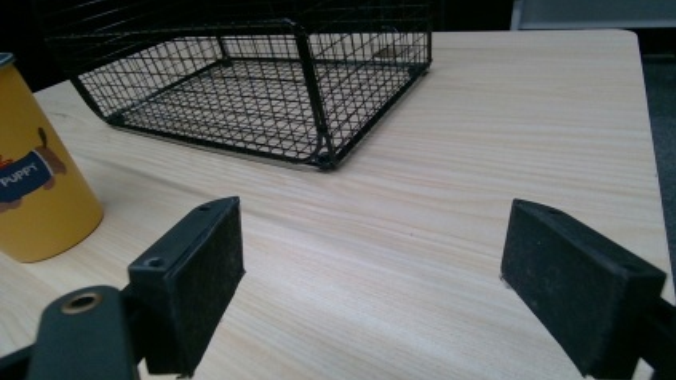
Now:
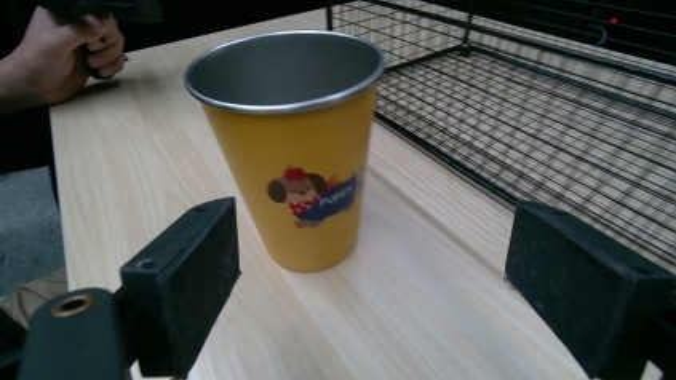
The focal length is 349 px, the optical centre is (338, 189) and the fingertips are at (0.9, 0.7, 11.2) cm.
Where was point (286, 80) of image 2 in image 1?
out of view
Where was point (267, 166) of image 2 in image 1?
out of view
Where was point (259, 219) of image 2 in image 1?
out of view
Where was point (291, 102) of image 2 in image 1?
out of view
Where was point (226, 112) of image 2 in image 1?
out of view
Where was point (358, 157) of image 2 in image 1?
[29, 137]
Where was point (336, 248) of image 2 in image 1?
[72, 227]
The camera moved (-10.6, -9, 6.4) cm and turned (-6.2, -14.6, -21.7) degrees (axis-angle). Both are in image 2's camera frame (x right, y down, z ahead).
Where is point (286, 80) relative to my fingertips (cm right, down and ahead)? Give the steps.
Same point in image 1: out of view, so can't triangulate
Depth by eye ≈ 19.6 cm
Right of the camera = (x - centre x) · depth / focal length = (286 - 338) · 19.6 / 349 = -2.9 cm
Down from the camera = (y - centre y) · depth / focal length = (80 - 189) · 19.6 / 349 = -6.1 cm
Offset = (right, down, depth) - fingertips = (-2.9, -6.1, 19.6) - (0.9, 0.7, 11.2) = (-3.8, -6.8, 8.4) cm
Is that point where the fingertips would close? no
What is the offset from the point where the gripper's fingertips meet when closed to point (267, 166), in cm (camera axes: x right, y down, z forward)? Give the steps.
Same point in image 1: out of view, so can't triangulate
Depth by eye ≈ 14.3 cm
Right of the camera = (x - centre x) · depth / focal length = (267 - 338) · 14.3 / 349 = -2.9 cm
Down from the camera = (y - centre y) · depth / focal length = (166 - 189) · 14.3 / 349 = -0.9 cm
Offset = (right, down, depth) - fingertips = (-2.9, -0.9, 14.3) - (0.9, 0.7, 11.2) = (-3.8, -1.6, 3.1) cm
Is that point where the fingertips would close? no
